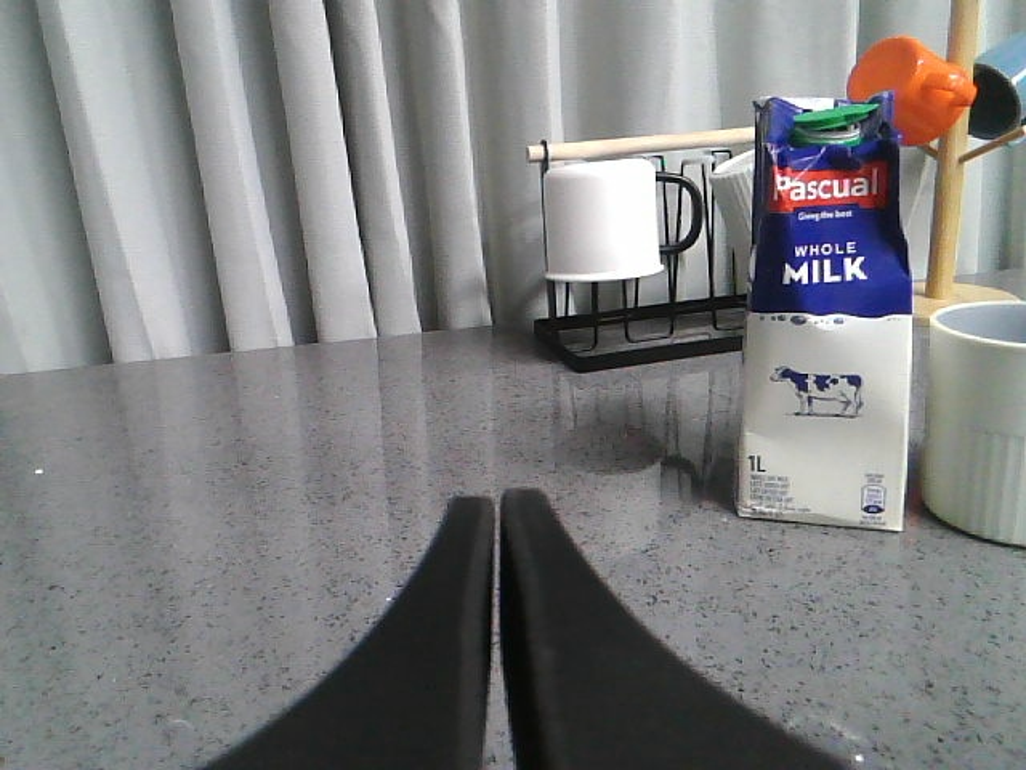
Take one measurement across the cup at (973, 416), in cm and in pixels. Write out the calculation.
Real size ~ 11.5 cm
Edges: (973, 303), (973, 534)
Apparent size = 534 - 303 = 231 px
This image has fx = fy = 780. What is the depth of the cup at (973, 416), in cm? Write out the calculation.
Depth = focal length * real size / apparent size = 780 * 11.5 / 231 = 38.8 cm
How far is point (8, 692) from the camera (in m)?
0.308
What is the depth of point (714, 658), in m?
0.302
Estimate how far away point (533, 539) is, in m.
0.097
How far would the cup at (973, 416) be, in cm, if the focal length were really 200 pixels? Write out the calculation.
Depth = focal length * real size / apparent size = 200 * 11.5 / 231 = 10.0 cm
